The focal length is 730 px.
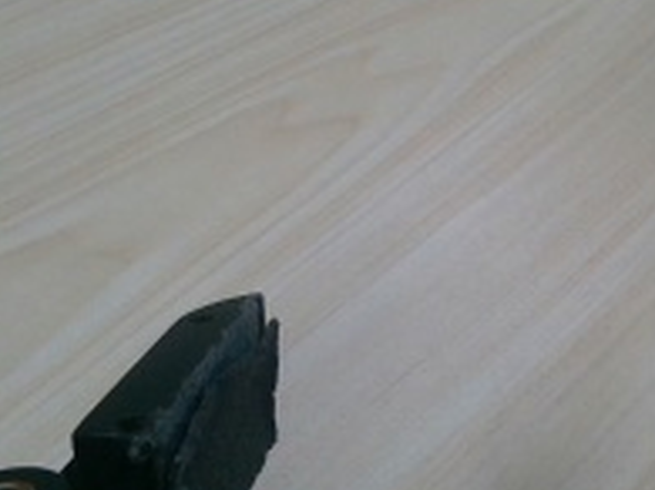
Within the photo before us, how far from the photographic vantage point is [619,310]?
0.187m

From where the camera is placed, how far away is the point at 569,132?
23.2 centimetres

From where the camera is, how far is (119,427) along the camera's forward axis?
0.071 metres

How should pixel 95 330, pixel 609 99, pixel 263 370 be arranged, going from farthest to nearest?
pixel 609 99 → pixel 95 330 → pixel 263 370

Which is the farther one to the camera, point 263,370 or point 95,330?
point 95,330

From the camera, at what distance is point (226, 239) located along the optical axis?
20.5 centimetres

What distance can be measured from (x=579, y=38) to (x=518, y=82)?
0.038 metres

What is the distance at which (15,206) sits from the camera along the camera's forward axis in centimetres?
21.3

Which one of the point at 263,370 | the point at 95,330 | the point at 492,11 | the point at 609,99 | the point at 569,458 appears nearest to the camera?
the point at 263,370

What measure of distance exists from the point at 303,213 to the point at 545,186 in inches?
2.88

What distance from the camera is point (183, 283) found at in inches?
7.71

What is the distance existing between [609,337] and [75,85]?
17.9 cm

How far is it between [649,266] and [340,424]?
0.324 ft

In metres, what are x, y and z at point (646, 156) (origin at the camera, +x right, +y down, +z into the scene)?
(0.103, -0.029, 0.225)

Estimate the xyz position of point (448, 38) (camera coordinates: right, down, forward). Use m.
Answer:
(0.044, -0.074, 0.263)

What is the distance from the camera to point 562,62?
0.255 metres

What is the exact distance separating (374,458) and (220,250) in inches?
2.85

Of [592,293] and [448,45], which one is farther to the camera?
[448,45]

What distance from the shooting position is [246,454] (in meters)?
0.091

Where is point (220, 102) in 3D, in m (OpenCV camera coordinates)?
(-0.032, -0.044, 0.241)

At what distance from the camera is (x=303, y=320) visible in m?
0.187

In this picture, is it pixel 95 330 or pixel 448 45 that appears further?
pixel 448 45

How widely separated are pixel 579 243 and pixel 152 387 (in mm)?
154
